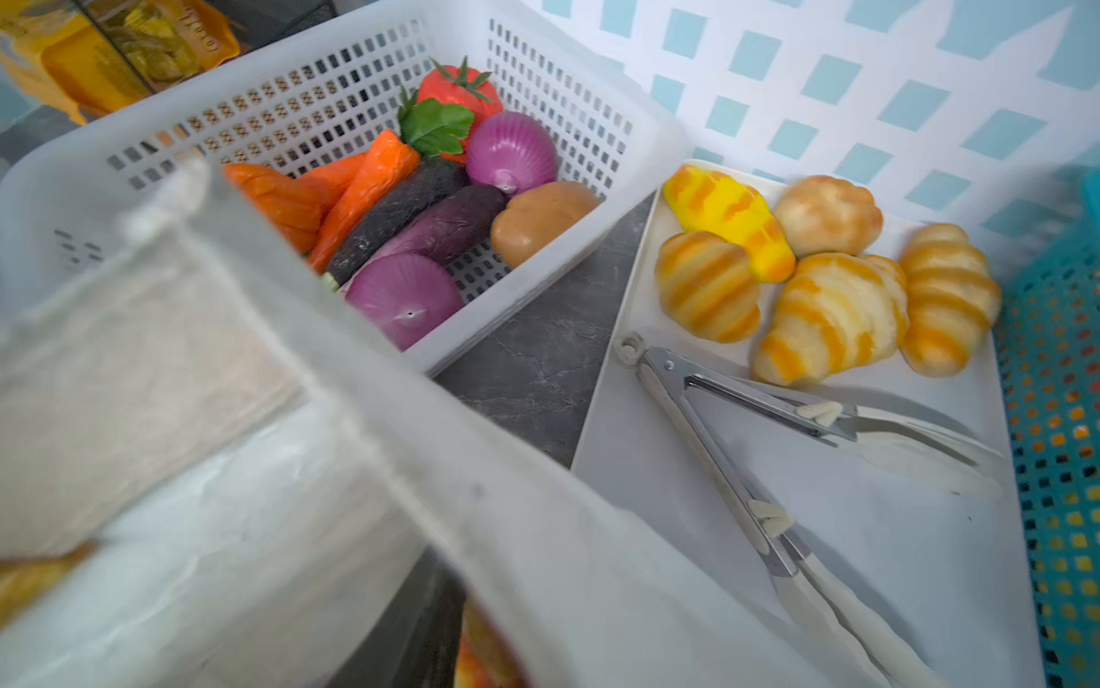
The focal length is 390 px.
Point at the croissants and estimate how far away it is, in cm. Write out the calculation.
Pixel: (833, 315)
Edge pixels: (814, 384), (862, 259)
Span in the image = √((862 - 814)² + (384 - 259)²) = 134 px
Real span ≈ 9.0 cm
Distance from the camera = focal length · real span / span in the image = 390 · 9.0 / 134 = 26.2 cm
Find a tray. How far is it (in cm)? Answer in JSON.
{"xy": [863, 535], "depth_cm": 24.2}
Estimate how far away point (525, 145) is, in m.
0.29
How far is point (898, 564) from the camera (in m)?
0.23
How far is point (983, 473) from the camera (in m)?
0.23
